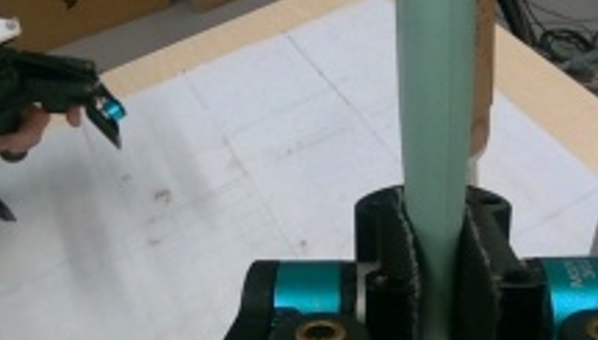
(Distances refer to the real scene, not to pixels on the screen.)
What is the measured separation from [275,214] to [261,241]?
0.102ft

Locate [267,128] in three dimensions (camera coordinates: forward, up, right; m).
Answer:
(0.622, 0.041, -0.030)

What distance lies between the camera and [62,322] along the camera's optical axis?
507 millimetres

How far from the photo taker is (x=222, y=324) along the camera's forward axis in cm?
47.1

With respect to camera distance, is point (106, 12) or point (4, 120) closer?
point (4, 120)

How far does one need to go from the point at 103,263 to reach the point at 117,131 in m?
0.134

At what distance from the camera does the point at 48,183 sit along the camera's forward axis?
63.2 cm

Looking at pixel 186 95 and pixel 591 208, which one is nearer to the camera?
pixel 591 208

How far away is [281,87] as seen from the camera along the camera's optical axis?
665mm

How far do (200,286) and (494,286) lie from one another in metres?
0.446

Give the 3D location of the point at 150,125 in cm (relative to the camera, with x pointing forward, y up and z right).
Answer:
(66.5, 4.5, -15.5)

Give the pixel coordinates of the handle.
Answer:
[436,51]

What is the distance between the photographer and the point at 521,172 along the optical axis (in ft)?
1.679

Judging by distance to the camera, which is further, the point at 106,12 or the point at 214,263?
the point at 106,12

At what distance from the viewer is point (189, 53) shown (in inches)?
30.15

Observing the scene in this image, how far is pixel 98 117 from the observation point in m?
0.477

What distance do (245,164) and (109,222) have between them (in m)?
0.135

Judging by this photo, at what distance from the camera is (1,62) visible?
18.40 inches
